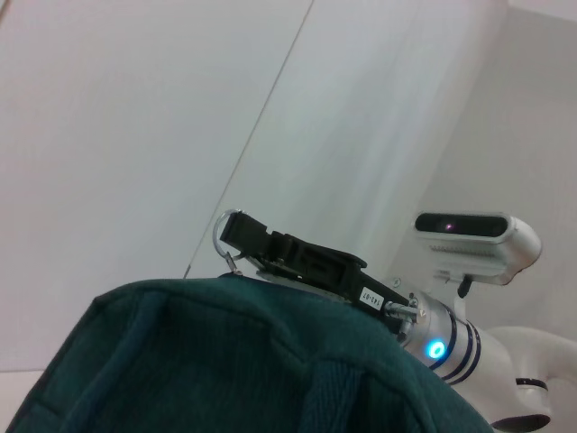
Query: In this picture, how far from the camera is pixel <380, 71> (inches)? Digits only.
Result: 39.6
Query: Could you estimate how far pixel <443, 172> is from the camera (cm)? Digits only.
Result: 175.0
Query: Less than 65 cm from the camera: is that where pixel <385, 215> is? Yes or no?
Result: No.
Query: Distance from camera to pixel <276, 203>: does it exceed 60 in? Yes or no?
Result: No.
